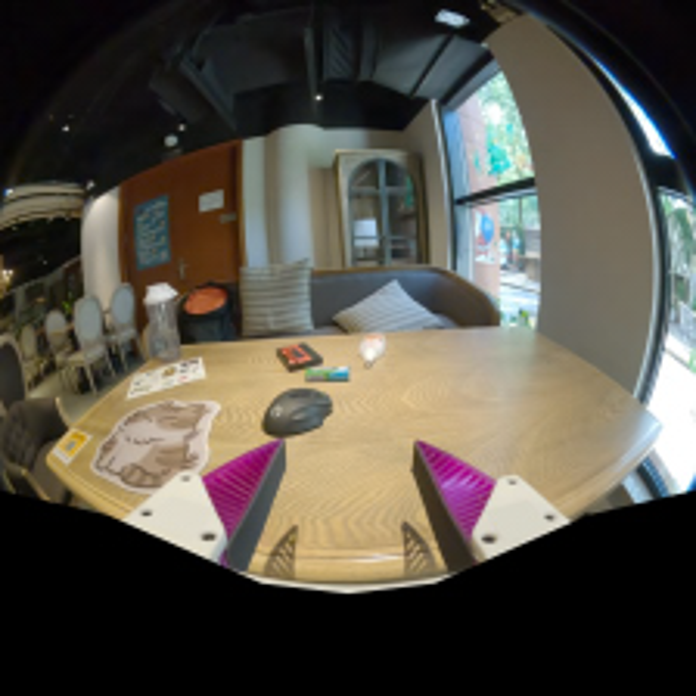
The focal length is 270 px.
**Question:** Depth of the point at 321,222 from the viewer? Round it.
**Answer:** It's about 9 feet away.

**Question:** Estimate the real-world distance between the point at 442,194 and the point at 321,222. Round it.
**Answer:** Approximately 4 feet.

**Question:** From where this photo was taken, how far away is the point at 135,309? Round it.
**Answer:** Close to 8 feet.

**Question:** Which is the closer of the two, the point at 355,573 or the point at 365,393?
**Answer:** The point at 355,573, by the look of it.

**Question:** Measured from the camera, is the point at 476,290 farther than the point at 299,421?
**Answer:** Yes.

**Question:** How much distance lies between the point at 135,309 and the point at 476,290, point to point? Round it.
**Answer:** Around 12 feet, point to point.

**Question:** How far apart are the point at 355,573 and the point at 365,393 in real space, point to point? Round it.
**Answer:** The distance is about 1 foot.

